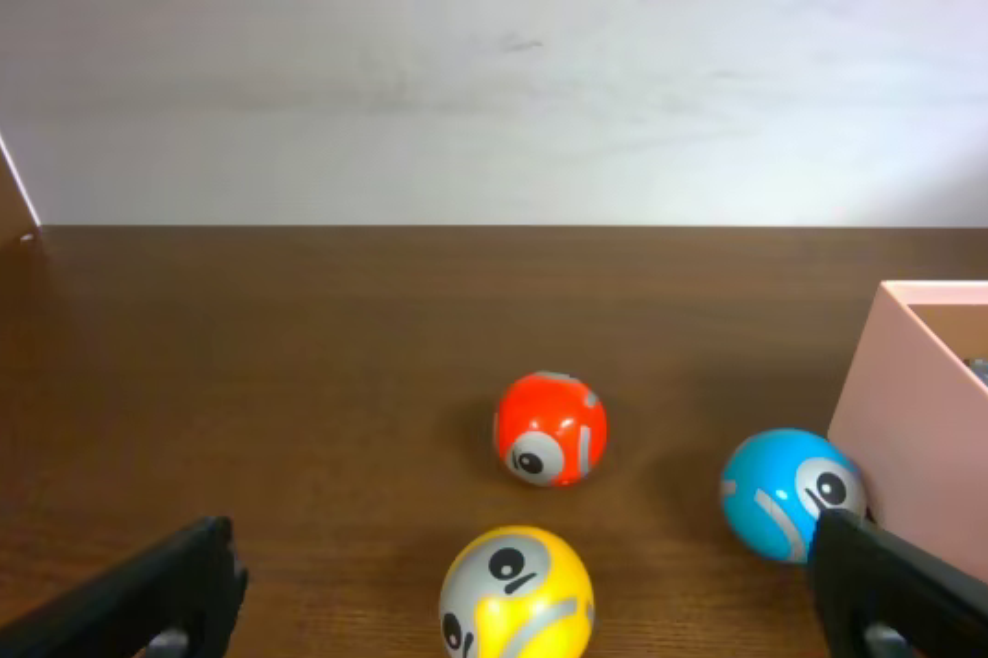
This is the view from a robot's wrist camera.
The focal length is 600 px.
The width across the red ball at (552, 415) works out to 0.06 m.
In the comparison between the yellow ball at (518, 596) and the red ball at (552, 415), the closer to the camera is the yellow ball.
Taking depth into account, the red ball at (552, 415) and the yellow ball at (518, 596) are 0.10 m apart.
